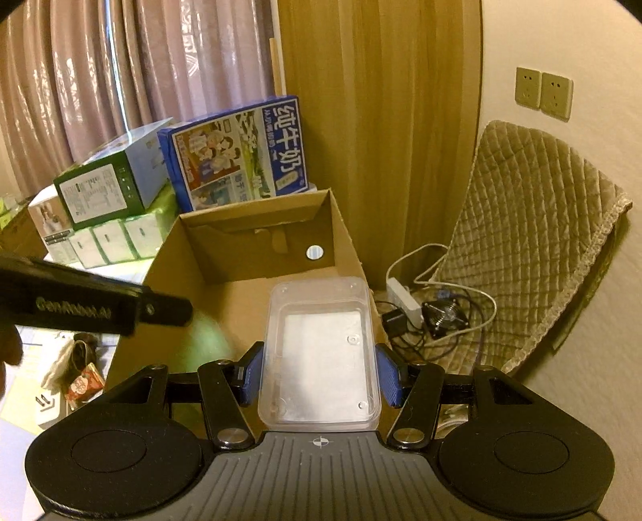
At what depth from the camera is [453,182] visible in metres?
0.78

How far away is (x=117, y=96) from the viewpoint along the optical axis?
1051 mm

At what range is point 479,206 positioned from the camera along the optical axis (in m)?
0.66

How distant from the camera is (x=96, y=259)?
522 millimetres

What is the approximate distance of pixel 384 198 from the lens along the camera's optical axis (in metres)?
0.79

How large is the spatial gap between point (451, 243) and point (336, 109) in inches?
18.90

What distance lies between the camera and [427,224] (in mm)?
868

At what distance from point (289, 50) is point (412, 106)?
12.73 inches

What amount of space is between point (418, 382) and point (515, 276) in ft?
1.99

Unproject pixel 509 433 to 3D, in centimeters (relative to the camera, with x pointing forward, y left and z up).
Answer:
(5.1, -4.2, -3.5)

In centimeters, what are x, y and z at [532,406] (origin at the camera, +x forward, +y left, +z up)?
(5.8, -5.5, -3.3)

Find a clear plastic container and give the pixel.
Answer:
(321, 353)

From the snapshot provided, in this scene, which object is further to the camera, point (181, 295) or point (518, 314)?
point (518, 314)

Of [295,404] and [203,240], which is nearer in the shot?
[295,404]

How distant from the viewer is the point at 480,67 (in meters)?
0.56

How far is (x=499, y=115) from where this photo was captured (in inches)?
22.42

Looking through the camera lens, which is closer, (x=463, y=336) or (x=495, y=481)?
(x=495, y=481)

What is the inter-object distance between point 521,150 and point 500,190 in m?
0.11
